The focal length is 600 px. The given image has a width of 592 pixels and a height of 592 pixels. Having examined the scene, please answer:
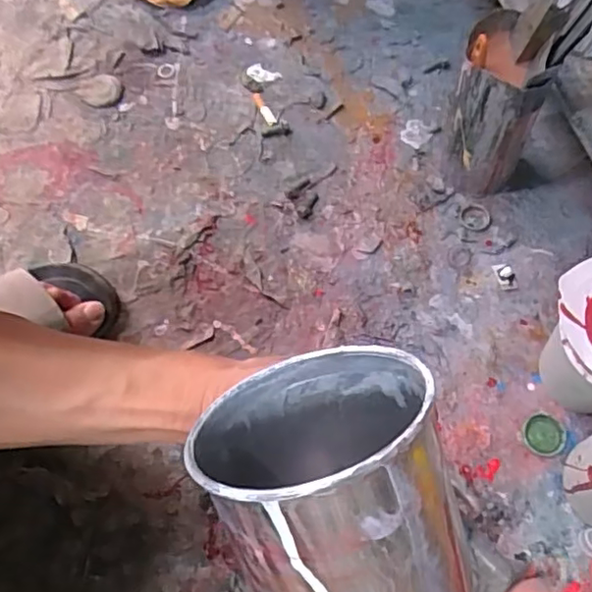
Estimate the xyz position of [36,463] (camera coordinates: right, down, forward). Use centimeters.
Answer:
(-23.9, 16.0, 58.1)

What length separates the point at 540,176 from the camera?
2.178 ft

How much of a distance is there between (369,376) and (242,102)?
0.58 metres

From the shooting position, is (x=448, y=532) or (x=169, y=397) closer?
(x=448, y=532)

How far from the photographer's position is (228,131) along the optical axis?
0.72 m

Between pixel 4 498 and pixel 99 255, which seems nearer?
pixel 4 498

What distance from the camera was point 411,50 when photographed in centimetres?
74.8

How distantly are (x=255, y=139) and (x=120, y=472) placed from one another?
0.39m

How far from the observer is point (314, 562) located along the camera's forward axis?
0.17 m

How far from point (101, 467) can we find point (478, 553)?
1.370 feet

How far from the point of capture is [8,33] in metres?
0.81

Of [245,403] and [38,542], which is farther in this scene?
[38,542]

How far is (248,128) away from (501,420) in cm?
43.2

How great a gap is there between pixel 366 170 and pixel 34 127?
1.275 feet

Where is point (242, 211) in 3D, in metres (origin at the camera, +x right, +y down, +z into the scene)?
(-0.055, -0.090, 0.678)

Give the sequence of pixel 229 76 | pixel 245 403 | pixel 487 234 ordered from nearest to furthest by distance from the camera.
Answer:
1. pixel 245 403
2. pixel 487 234
3. pixel 229 76

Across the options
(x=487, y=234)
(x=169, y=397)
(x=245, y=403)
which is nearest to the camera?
(x=245, y=403)

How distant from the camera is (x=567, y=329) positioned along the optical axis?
0.47 meters

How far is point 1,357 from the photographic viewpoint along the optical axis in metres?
0.32

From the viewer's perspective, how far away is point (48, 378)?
319 millimetres

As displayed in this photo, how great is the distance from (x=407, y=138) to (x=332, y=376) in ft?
1.70

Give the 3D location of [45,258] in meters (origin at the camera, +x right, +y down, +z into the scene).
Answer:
(-0.261, -0.036, 0.672)

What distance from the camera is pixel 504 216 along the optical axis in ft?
2.11
